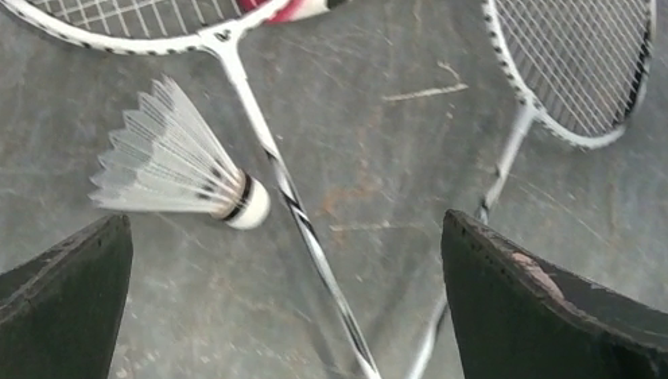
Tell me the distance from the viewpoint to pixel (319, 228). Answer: It's 32.0 cm away.
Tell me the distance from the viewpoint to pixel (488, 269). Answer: It's 11.4 cm away.
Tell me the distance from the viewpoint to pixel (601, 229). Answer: It's 42.6 cm away.
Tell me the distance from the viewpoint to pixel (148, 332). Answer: It's 26.8 cm away.
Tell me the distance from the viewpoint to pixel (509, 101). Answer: It's 40.8 cm away.
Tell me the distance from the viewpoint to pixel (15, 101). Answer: It's 25.7 cm away.
